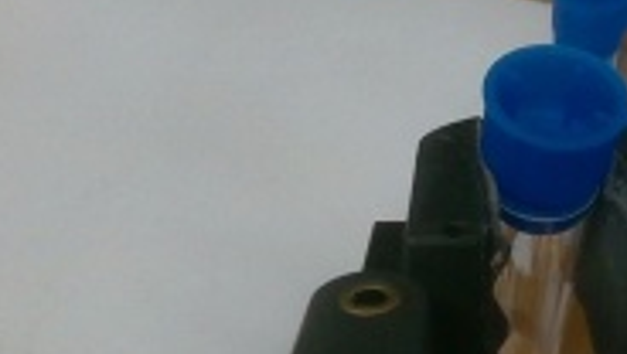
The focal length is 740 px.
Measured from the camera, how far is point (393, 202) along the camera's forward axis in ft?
0.897

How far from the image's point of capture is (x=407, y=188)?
0.910 feet

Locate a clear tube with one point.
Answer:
[553,148]

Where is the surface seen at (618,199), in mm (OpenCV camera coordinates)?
(31, 2, 73)

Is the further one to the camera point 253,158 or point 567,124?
point 253,158

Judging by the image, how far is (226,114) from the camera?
0.321 metres

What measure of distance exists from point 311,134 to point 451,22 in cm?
9.2

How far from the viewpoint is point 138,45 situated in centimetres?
36.1

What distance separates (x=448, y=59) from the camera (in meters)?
0.323

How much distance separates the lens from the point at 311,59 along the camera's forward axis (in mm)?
337

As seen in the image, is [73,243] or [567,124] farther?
[73,243]

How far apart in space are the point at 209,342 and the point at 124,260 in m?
0.049

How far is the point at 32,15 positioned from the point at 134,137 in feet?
0.373

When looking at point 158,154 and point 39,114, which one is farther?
point 39,114

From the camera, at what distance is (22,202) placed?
11.97 inches

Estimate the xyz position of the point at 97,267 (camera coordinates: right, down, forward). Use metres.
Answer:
(-0.073, 0.031, 0.277)

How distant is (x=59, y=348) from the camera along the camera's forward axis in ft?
0.844
